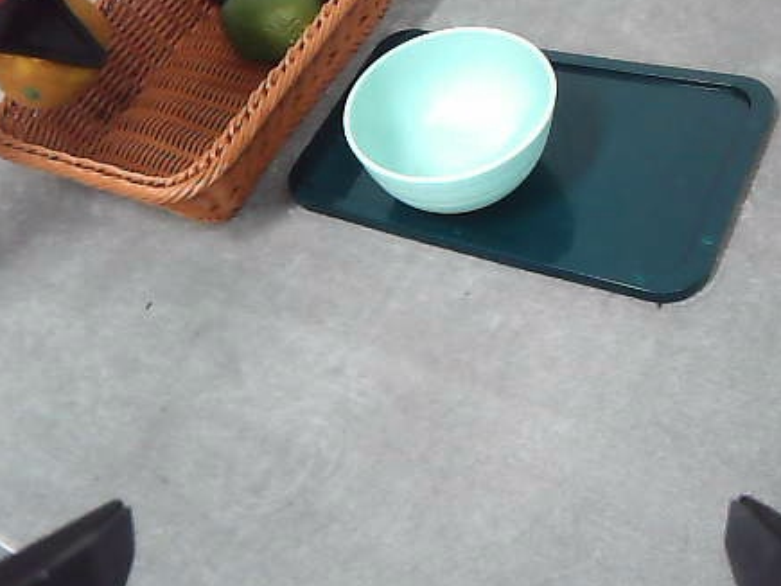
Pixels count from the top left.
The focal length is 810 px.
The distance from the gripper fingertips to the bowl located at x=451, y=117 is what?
41.3 cm

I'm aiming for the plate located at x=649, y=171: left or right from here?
Right

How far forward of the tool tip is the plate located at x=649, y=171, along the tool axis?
36.5 cm

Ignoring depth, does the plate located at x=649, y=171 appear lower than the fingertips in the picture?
No

